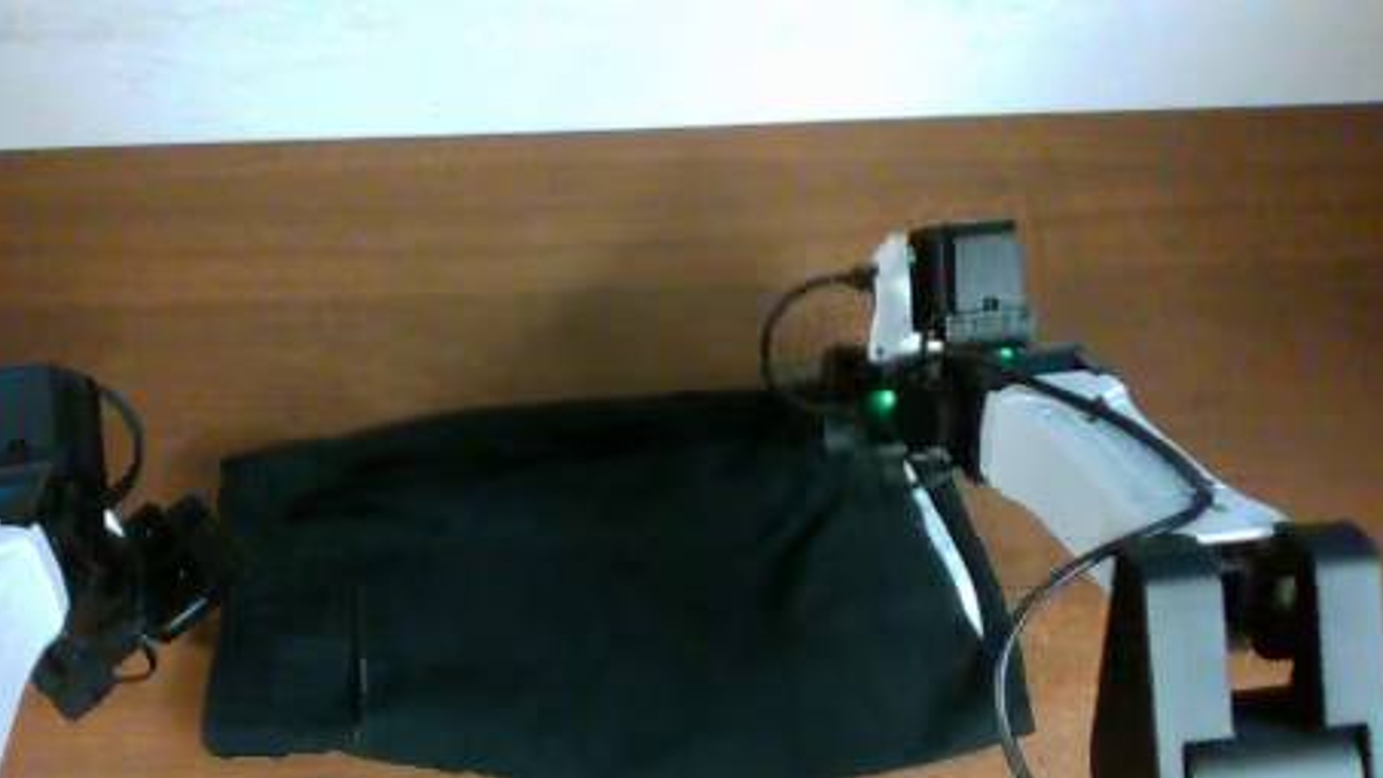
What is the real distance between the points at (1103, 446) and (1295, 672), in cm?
12.4
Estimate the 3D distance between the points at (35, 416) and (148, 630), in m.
0.151
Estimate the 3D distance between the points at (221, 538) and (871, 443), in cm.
40.7
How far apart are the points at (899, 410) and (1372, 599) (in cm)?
35.3
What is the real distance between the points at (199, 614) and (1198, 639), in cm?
53.2
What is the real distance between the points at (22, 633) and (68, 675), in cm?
21.5
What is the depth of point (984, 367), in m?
0.707
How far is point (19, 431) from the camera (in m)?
0.689
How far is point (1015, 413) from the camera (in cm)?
67.3
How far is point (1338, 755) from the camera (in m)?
0.519
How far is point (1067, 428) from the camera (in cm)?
64.1
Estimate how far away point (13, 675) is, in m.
0.567
